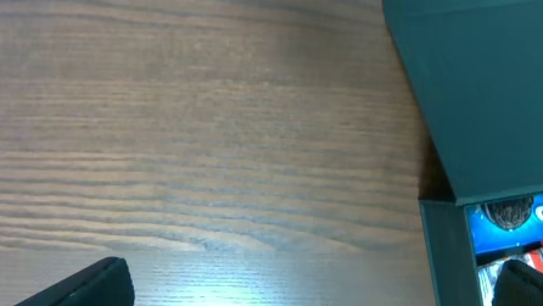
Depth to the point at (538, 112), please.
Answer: 286 millimetres
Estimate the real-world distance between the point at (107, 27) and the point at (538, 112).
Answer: 364 millimetres
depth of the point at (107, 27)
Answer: 353 millimetres
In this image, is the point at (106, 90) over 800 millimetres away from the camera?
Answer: Nope
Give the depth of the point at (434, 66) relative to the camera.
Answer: 316 millimetres
